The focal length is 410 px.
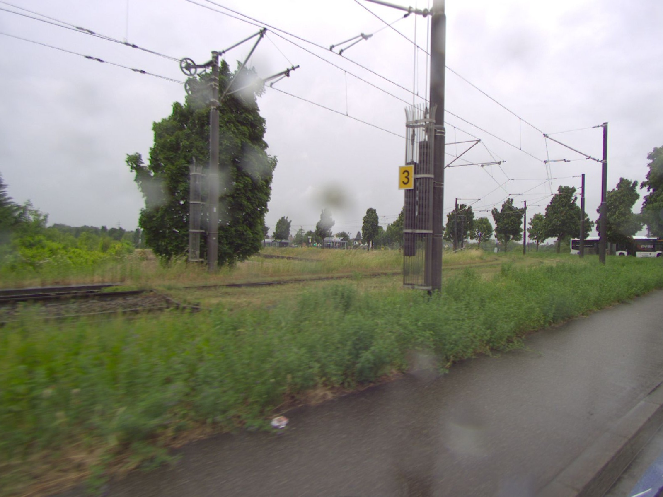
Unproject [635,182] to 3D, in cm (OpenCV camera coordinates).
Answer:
(3497, -731, 4578)

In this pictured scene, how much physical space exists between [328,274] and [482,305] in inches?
309

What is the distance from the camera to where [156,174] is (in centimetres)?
1769

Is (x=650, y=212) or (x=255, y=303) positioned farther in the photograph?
(x=650, y=212)

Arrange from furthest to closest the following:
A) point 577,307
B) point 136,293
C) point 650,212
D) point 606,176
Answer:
1. point 650,212
2. point 606,176
3. point 136,293
4. point 577,307

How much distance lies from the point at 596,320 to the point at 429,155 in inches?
164

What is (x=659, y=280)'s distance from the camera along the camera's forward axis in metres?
12.0

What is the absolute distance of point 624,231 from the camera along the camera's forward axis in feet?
146

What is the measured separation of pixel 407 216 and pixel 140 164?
52.3 m

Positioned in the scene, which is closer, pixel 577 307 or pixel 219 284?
pixel 577 307

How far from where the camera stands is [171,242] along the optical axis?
17.7 m

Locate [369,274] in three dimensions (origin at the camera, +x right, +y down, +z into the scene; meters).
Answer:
(1.33, 0.89, 14.46)

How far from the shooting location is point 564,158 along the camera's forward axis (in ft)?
68.4

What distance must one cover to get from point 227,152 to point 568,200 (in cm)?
5204

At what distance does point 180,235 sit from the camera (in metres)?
17.8

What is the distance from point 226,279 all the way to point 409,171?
7465mm

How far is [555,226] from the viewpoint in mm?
55696

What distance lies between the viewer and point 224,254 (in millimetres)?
18565

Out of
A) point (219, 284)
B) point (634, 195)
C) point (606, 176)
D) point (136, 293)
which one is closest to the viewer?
point (136, 293)

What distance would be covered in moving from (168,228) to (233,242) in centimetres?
269

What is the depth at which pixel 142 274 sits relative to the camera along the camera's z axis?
39.6 ft

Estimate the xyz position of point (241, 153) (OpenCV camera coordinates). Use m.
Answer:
(-4.14, -4.20, 19.06)

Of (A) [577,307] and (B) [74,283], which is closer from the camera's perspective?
(A) [577,307]
